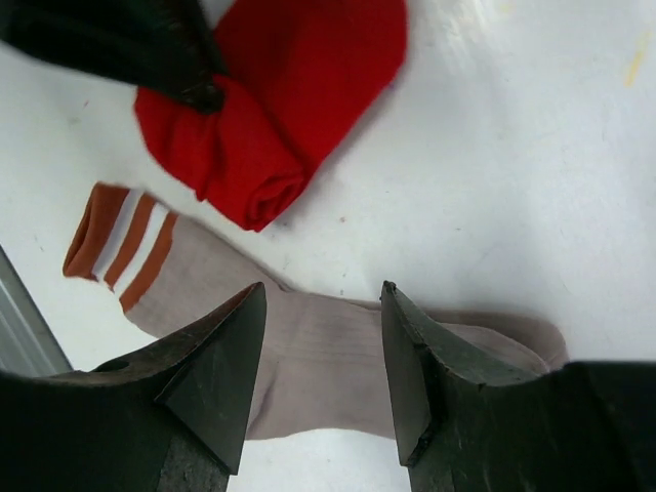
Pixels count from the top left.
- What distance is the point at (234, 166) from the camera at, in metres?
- Approximately 0.181 metres.
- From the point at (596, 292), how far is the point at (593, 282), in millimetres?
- Approximately 5 millimetres.
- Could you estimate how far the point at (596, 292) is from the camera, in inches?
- Approximately 7.2 inches.
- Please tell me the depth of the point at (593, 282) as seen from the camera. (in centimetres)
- Approximately 18.2 centimetres.
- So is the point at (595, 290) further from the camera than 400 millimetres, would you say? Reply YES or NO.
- NO.
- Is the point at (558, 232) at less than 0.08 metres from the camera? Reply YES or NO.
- NO.
